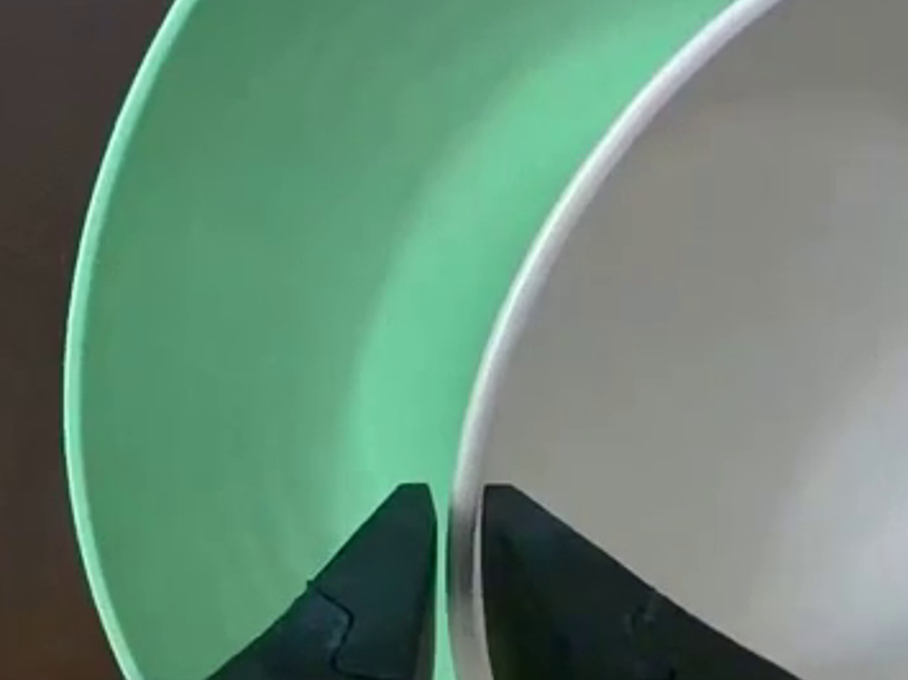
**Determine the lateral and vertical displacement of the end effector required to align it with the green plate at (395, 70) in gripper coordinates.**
left by 1.0 centimetres, then up by 5.8 centimetres

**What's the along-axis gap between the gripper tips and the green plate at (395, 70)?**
6.5 centimetres

